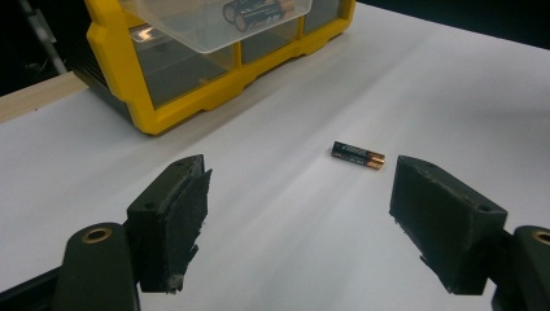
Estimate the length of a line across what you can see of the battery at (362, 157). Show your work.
Physical size ≈ 5.0 cm
Edges: (332, 148), (383, 163)
Size in pixels = sqrt((383 - 332)^2 + (163 - 148)^2) = 53 px
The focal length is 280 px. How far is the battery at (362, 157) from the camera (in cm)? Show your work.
Distance from the camera = focal length * physical size / size in pixels = 280 * 5.0 / 53 = 26.4 cm
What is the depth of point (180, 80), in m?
0.28
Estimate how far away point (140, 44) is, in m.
0.23
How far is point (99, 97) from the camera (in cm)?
32.9
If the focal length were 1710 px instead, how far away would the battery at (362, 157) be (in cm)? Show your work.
Distance from the camera = focal length * physical size / size in pixels = 1710 * 5.0 / 53 = 161.3 cm
